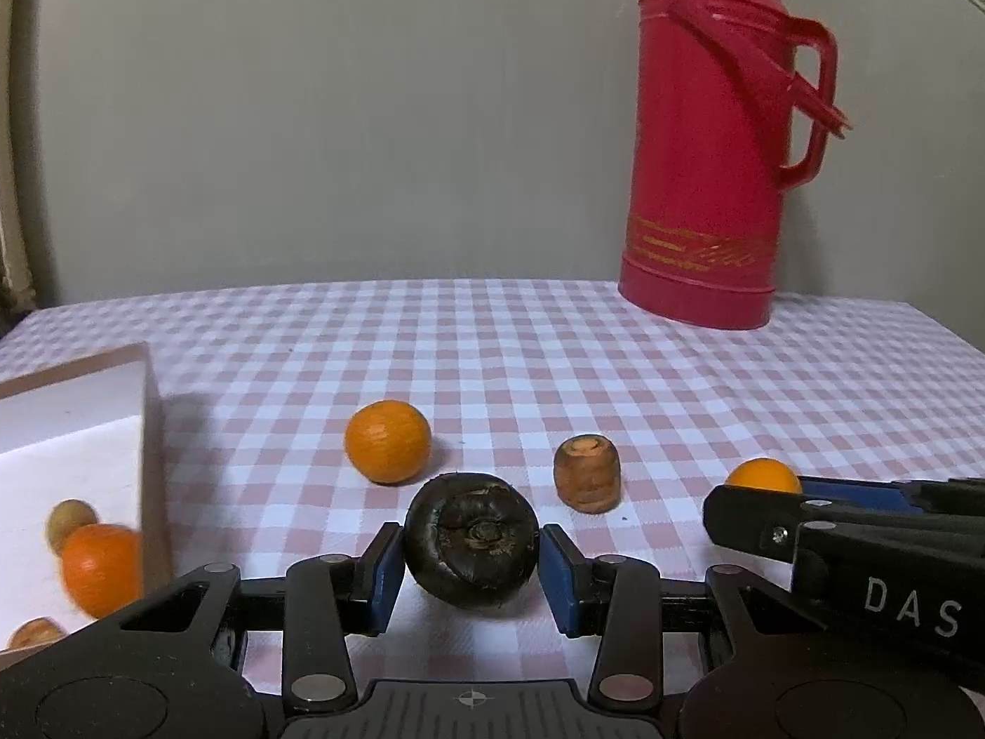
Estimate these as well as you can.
The dark round fruit at pixel [471, 531] reaches the tall red thermos jug at pixel [720, 90] after moving, by the camera's directions, 8 inches to the right, 11 inches up and 7 inches forward.
Compared with the tall red thermos jug, the tangerine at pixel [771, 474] is, in distance from the camera, closer.
the small orange fruit at pixel [389, 433] is the destination; in depth from the camera, the dark round fruit at pixel [471, 531] goes farther
Left/right direction to push the dark round fruit at pixel [471, 531] to the tangerine: right.
The small orange fruit at pixel [389, 433], compared to the tall red thermos jug, appears on the left side in the image.
